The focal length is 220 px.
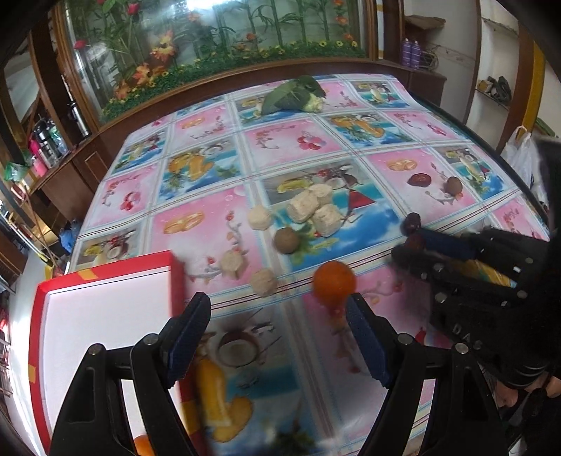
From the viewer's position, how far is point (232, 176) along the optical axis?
264mm

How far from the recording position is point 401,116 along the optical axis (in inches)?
13.50

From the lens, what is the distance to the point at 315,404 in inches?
4.51

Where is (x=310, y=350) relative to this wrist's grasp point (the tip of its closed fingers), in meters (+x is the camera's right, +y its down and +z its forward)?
(0.023, 0.047, 0.009)

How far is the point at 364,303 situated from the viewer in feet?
0.324

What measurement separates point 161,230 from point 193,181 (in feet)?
0.276

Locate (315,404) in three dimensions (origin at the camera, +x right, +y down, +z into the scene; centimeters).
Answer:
(2.6, 11.5, 11.5)

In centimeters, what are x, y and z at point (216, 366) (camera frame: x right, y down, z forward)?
(-4.7, 9.7, 13.8)

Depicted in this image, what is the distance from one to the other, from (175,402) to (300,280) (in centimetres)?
14.5

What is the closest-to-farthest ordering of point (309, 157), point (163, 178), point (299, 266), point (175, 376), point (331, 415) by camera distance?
point (175, 376) → point (331, 415) → point (299, 266) → point (309, 157) → point (163, 178)

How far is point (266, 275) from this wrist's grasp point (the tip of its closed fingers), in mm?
35

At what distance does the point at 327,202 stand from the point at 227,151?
7.40 inches

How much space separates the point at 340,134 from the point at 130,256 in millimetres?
340

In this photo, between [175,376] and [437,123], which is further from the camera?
[437,123]

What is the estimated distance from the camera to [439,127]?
315mm

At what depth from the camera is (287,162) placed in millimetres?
268

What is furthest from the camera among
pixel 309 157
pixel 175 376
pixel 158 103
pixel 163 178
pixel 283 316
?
pixel 158 103

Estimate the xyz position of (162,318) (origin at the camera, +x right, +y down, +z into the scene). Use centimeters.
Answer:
(-10.0, 7.0, 16.0)

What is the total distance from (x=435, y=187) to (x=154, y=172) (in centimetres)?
42.0

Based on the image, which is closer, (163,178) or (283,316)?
(283,316)

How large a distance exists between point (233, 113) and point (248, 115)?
3.7 cm

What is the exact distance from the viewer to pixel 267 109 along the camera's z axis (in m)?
0.365

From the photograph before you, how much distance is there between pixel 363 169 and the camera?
24.5 centimetres

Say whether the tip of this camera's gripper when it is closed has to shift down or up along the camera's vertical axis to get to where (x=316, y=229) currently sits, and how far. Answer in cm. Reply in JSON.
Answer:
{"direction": "up", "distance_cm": 4.2}

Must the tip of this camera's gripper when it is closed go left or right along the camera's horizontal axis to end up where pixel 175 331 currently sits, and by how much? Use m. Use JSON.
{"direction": "left", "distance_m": 0.043}

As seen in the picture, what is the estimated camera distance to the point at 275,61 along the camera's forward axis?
0.902 metres

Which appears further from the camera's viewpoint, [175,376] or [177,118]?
[177,118]
